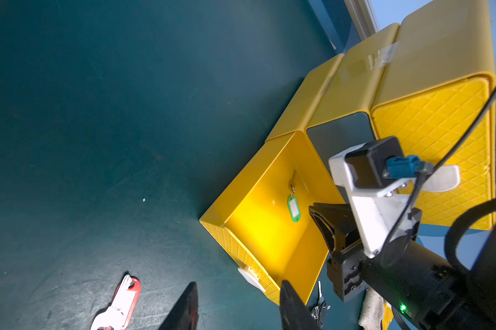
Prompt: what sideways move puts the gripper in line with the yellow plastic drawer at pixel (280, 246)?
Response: Right 6.8 centimeters

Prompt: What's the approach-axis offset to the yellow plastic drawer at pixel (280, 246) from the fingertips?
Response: 16.4 centimeters

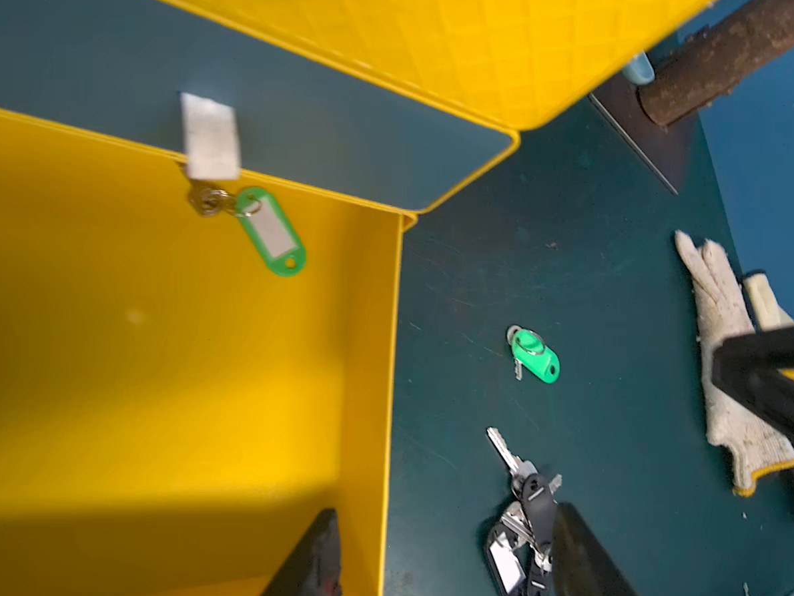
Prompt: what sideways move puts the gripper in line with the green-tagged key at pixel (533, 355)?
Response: Right 5.9 centimeters

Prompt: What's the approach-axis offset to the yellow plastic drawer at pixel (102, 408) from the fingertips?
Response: 7.6 centimeters

